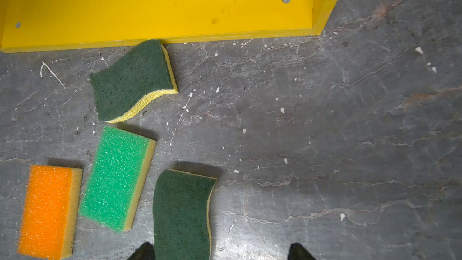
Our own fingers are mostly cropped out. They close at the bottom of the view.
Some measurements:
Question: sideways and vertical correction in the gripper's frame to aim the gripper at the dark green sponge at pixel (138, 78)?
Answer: left 10.4 cm / up 6.0 cm

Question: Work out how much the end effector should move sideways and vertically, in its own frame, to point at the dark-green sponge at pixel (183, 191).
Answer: left 4.3 cm / down 4.5 cm

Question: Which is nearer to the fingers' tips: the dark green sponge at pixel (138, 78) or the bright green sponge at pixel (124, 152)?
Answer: the bright green sponge

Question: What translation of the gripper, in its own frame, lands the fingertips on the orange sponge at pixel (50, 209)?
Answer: left 23.2 cm / down 9.1 cm / forward 12.4 cm

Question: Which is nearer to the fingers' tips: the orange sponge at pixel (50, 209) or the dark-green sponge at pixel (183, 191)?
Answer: the dark-green sponge

